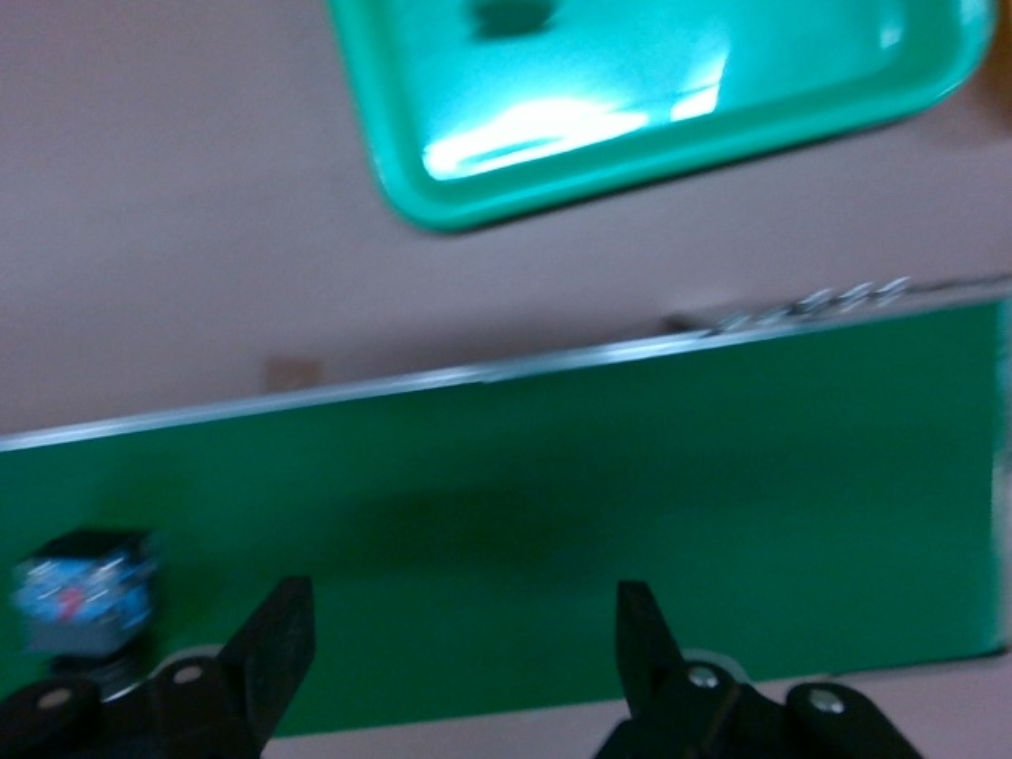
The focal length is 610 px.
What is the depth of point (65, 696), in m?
0.10
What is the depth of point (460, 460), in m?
0.24
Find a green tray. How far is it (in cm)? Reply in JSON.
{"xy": [631, 109], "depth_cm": 27.1}
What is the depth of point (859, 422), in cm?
23.1
